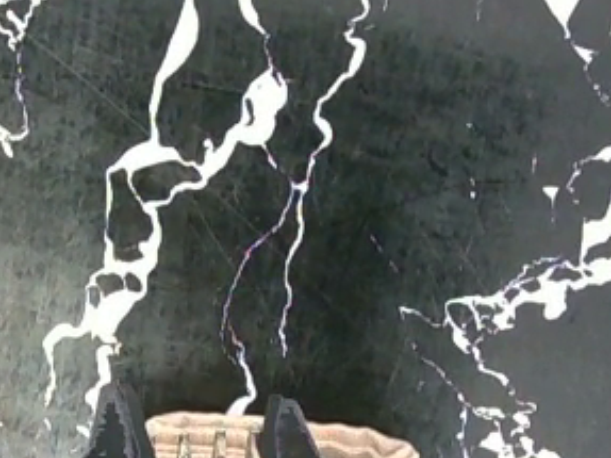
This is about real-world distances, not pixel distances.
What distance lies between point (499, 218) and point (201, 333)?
9.1cm

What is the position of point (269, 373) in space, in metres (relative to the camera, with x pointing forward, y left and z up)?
(0.240, 0.011, -0.042)

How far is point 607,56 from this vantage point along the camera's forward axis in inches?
9.58

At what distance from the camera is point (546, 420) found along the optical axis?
25.0 cm

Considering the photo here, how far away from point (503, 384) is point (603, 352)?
0.03 metres

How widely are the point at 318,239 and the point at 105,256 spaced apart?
6.0cm

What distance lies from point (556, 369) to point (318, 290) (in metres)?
0.07

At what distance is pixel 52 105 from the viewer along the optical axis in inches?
8.98

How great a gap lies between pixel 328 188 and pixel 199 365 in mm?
63

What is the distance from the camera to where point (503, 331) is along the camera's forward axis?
0.25 m

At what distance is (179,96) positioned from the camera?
0.23 m

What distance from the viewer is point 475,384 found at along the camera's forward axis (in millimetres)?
247

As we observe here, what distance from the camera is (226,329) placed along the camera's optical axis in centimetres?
23.8

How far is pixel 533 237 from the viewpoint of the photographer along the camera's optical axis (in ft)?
0.80

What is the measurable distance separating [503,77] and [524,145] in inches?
0.78

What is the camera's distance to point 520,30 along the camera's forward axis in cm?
24.0

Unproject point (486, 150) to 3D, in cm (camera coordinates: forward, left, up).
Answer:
(24.2, -5.0, 2.2)

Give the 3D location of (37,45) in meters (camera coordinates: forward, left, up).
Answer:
(0.226, 0.073, 0.050)
